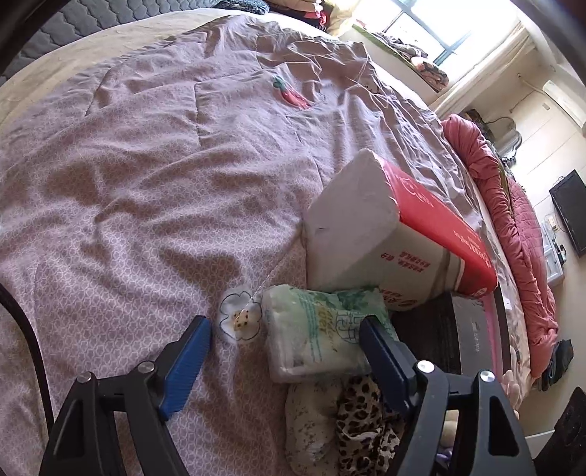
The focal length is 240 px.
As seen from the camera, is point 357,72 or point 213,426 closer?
point 213,426

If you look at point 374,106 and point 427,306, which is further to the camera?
point 374,106

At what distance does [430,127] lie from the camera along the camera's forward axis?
608mm

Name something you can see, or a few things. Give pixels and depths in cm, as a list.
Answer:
- green-printed tissue pack [316, 333]: 10.2 cm

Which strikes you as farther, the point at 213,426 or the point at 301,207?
the point at 301,207

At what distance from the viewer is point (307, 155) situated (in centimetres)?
22.3

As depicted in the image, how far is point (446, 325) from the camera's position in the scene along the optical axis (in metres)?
0.141

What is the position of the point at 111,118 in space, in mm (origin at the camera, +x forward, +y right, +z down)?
(127, -141, -99)

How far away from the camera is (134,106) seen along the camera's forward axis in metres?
0.143

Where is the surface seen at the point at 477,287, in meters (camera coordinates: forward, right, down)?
(0.156, 0.162, 0.039)

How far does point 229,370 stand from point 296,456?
0.211 feet

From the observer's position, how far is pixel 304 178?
0.669 feet

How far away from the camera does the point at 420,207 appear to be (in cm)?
12.3

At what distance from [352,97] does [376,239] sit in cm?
38.8

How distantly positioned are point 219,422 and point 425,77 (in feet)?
10.788

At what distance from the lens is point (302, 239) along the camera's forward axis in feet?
0.567

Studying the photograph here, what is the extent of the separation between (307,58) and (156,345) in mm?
470

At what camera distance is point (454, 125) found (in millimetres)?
872
